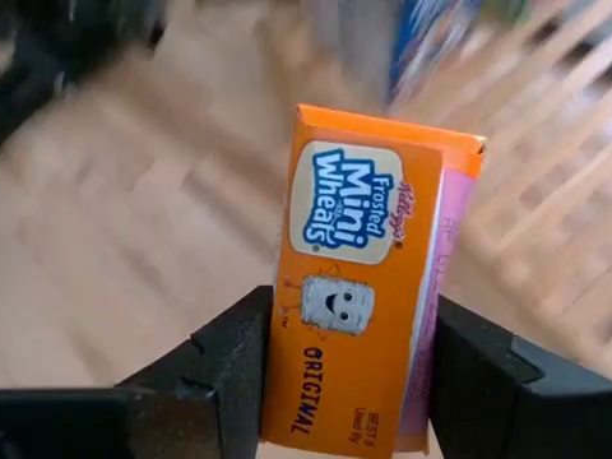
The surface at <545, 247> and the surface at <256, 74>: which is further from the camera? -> the surface at <256, 74>
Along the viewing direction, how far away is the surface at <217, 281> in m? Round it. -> 0.44 m
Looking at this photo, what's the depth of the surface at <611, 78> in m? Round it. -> 0.46 m
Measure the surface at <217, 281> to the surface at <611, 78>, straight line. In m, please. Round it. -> 0.49 m
